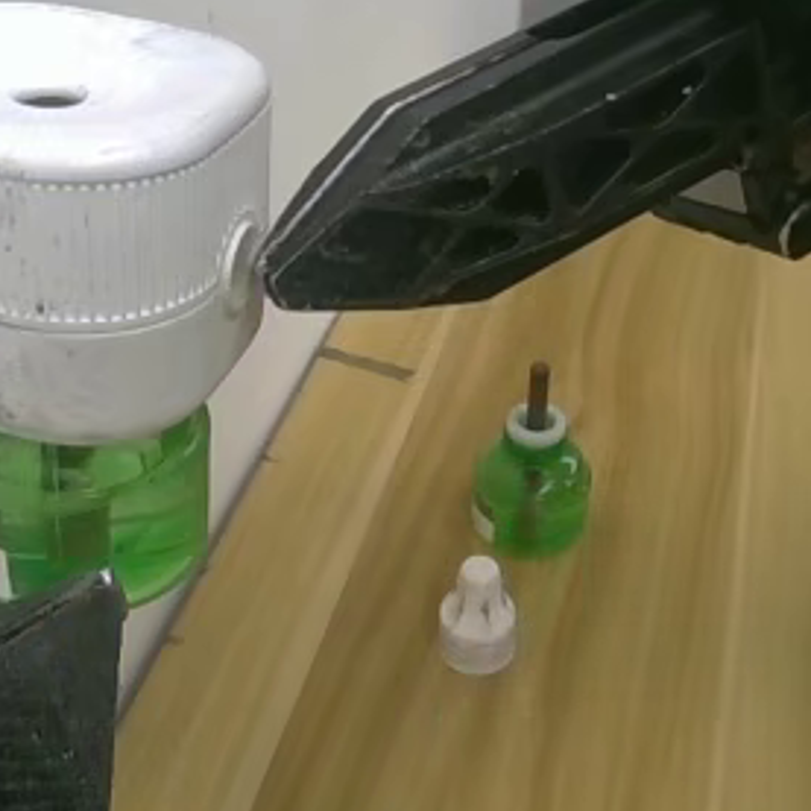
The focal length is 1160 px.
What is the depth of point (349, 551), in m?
0.426
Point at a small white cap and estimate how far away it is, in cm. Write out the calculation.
Position in the image: (478, 619)
Edge pixels: (478, 554), (478, 674)
Size in pixels = 674 − 554 = 120 px
Physical size ≈ 4.0 cm
Depth = focal length × physical size ÷ size in pixels = 1160 × 4.0 ÷ 120 = 38.7 cm
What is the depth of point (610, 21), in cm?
15.7
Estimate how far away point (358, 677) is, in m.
0.385
